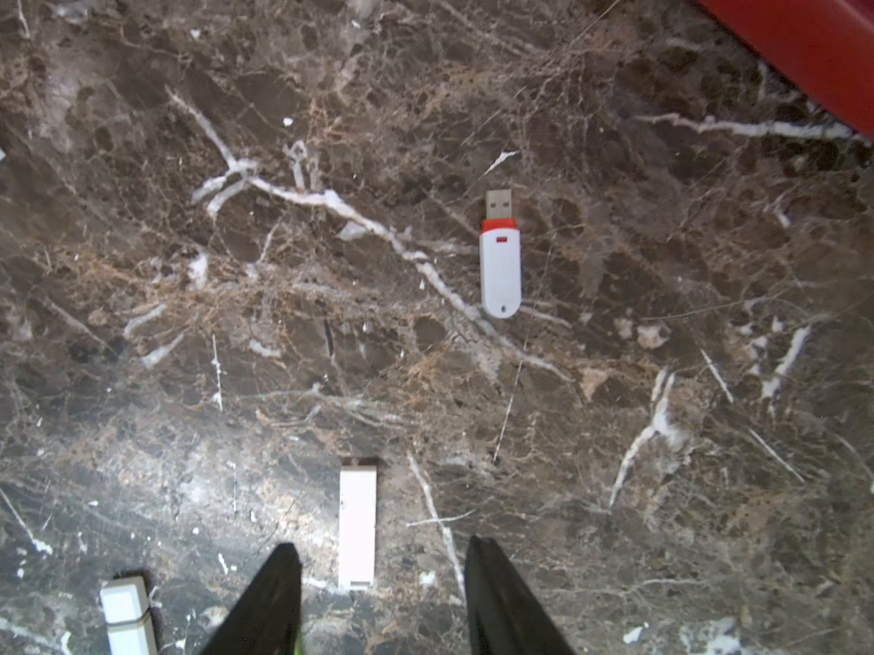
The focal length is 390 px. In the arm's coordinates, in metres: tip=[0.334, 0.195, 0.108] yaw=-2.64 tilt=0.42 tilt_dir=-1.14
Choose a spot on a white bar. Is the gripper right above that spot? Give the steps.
White bar: at (358, 476)
Going straight down, the gripper lands at: (380, 441)
Offset right in the picture: about -0.010 m
Offset up in the picture: about -0.015 m
Picture right, in the arm's axes = (cos(yaw), sin(yaw)) = (cos(-2.64), sin(-2.64)) = (-0.877, -0.481)
Picture up, in the arm's axes = (-sin(yaw), cos(yaw)) = (0.481, -0.877)
Move = offset right * picture right + offset up * picture up = -0.010 * (-0.877, -0.481) + (-0.015) * (0.481, -0.877) = (0.002, 0.018) m
Target = tip + move = (0.334, 0.195) + (0.002, 0.018) = (0.336, 0.213) m
Distance to move = sqrt(0.002^2 + 0.018^2) = 0.018 m
Lined up (within 0.02 m)? 0.018 < 0.02, so yes
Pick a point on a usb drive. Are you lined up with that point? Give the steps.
Usb drive: at (499, 242)
Going straight down, the gripper lands at: (380, 441)
Offset right in the picture: about 0.055 m
Offset up in the picture: about 0.090 m
Picture right, in the arm's axes = (cos(yaw), sin(yaw)) = (cos(-2.64), sin(-2.64)) = (-0.877, -0.481)
Picture up, in the arm's axes = (-sin(yaw), cos(yaw)) = (0.481, -0.877)
Move = offset right * picture right + offset up * picture up = 0.055 * (-0.877, -0.481) + 0.090 * (0.481, -0.877) = (-0.005, -0.105) m
Target = tip + move = (0.334, 0.195) + (-0.005, -0.105) = (0.329, 0.090) m
Distance to move = sqrt((-0.005)^2 + (-0.105)^2) = 0.105 m
Lined up (within 0.02 m)? 0.105 >= 0.02, so no
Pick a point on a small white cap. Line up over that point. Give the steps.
Small white cap: at (124, 600)
Going straight down, the gripper lands at: (380, 441)
Offset right in the picture: about -0.124 m
Offset up in the picture: about -0.072 m
Picture right, in the arm's axes = (cos(yaw), sin(yaw)) = (cos(-2.64), sin(-2.64)) = (-0.877, -0.481)
Picture up, in the arm's axes = (-sin(yaw), cos(yaw)) = (0.481, -0.877)
Move = offset right * picture right + offset up * picture up = -0.124 * (-0.877, -0.481) + (-0.072) * (0.481, -0.877) = (0.074, 0.123) m
Target = tip + move = (0.334, 0.195) + (0.074, 0.123) = (0.408, 0.318) m
Distance to move = sqrt(0.074^2 + 0.123^2) = 0.144 m
Lined up to begin with (within 0.02 m)? 0.144 >= 0.02, so no
